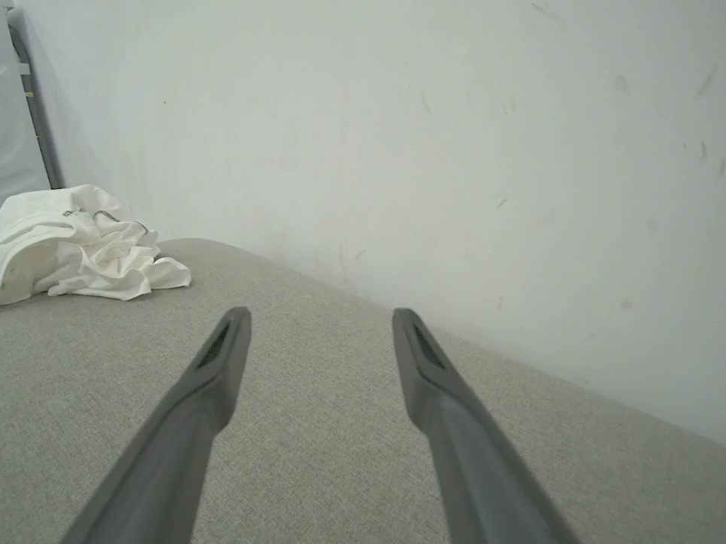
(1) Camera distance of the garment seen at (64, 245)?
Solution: ~36.2 cm
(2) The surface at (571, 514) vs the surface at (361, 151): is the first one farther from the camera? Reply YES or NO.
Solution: NO
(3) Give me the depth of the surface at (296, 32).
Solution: ~54.3 cm
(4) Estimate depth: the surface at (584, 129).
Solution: ~39.0 cm
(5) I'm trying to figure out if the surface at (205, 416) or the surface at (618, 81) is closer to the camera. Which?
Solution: the surface at (205, 416)
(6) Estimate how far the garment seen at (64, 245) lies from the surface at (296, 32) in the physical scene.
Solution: ~43.5 cm
